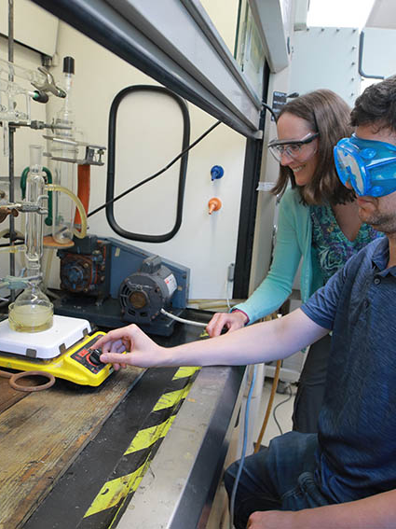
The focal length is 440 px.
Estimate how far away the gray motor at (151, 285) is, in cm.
152.4
